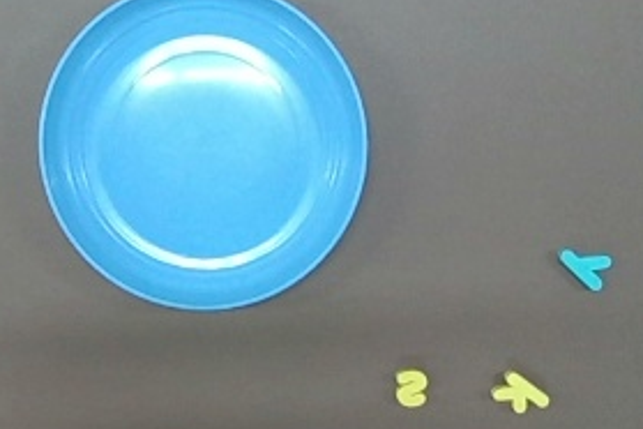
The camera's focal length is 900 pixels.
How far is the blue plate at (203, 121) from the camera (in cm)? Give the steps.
Physical span ≈ 19.6 cm
Edges: (40, 145), (365, 145)
Span in the image = 365 - 40 = 325 px
Depth = focal length × physical span / span in the image = 900 × 19.6 / 325 = 54.3 cm
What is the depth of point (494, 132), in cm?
55.9
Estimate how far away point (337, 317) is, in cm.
58.0
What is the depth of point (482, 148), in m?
0.560
